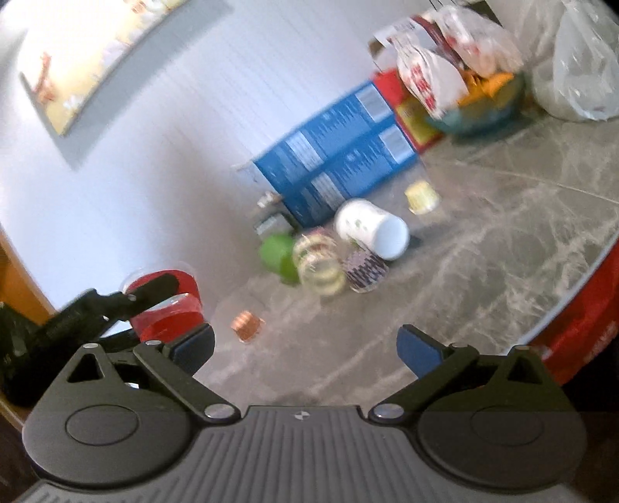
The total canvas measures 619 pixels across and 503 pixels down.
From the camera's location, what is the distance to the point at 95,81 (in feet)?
2.096

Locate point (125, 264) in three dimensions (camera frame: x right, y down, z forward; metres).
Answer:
(-0.654, 0.026, 0.904)

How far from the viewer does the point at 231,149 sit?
2.613ft

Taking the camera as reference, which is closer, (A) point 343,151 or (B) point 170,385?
(B) point 170,385

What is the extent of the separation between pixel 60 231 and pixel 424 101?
4.170 ft

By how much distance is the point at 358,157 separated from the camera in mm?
572

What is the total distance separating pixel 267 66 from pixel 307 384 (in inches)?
32.59

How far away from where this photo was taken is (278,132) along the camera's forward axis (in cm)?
78.8

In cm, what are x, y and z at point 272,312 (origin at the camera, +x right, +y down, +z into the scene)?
(-4.9, 8.6, 43.7)

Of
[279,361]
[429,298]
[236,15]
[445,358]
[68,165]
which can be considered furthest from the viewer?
[68,165]

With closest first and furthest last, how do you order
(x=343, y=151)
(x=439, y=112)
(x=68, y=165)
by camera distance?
(x=439, y=112)
(x=343, y=151)
(x=68, y=165)

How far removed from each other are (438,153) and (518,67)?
9.76 inches

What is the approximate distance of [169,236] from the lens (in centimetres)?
88.0

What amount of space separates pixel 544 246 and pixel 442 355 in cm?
18.0

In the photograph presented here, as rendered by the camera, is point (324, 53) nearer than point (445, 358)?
No

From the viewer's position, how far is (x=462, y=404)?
52 mm

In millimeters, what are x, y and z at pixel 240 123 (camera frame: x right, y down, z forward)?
(-191, -394, 771)

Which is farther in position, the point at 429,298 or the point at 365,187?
the point at 365,187

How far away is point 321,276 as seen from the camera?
34.9 centimetres

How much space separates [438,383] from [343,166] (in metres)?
0.561

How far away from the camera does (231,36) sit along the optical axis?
0.664 meters

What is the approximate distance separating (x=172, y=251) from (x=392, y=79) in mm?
828

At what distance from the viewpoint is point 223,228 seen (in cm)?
87.9
